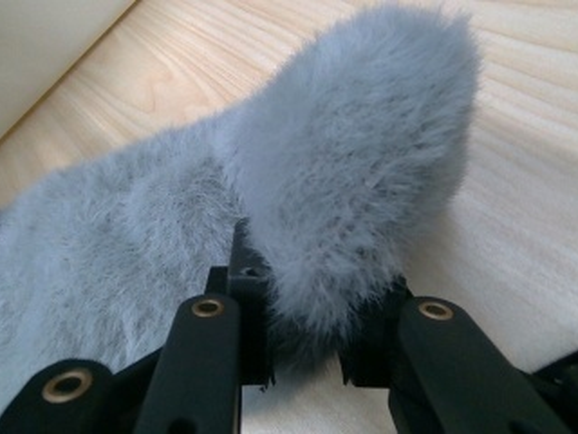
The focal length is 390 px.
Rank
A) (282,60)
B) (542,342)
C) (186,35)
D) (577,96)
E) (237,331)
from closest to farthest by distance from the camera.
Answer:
(237,331) → (542,342) → (577,96) → (282,60) → (186,35)

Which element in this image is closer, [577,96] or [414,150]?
[414,150]

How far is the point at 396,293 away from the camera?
0.274ft

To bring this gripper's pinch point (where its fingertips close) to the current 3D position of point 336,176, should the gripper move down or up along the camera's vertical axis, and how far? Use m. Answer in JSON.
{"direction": "up", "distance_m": 0.017}

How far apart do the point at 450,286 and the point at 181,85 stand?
17.6 cm

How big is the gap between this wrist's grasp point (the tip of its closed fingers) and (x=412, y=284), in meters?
0.051

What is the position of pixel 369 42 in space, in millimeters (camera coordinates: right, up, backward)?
(18, 40, -91)

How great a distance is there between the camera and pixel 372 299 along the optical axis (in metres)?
0.082

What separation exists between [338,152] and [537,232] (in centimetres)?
8.5

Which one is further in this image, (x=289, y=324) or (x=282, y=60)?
(x=282, y=60)

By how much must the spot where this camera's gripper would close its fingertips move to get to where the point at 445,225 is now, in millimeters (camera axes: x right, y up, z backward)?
(54, 6, -29)

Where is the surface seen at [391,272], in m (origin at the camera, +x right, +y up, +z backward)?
(0.021, -0.012, -0.085)

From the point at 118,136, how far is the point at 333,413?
186mm

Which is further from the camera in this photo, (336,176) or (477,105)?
(477,105)

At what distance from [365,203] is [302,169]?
1.6cm

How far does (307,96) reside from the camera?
0.308 feet

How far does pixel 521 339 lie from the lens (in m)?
0.121

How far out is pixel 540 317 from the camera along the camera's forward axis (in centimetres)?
12.2

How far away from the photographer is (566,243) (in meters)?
0.127

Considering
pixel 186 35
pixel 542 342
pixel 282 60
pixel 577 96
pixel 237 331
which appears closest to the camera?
pixel 237 331

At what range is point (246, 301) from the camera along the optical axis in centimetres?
8.1

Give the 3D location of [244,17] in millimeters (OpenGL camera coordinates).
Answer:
(-26, 117, -228)

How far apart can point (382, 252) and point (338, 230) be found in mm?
10

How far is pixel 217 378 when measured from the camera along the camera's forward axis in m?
0.055

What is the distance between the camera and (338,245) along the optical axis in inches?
3.25

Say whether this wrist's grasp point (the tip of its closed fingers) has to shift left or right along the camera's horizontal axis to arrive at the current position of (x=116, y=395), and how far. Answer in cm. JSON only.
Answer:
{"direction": "left", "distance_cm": 2.7}

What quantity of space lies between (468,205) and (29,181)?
0.245 meters
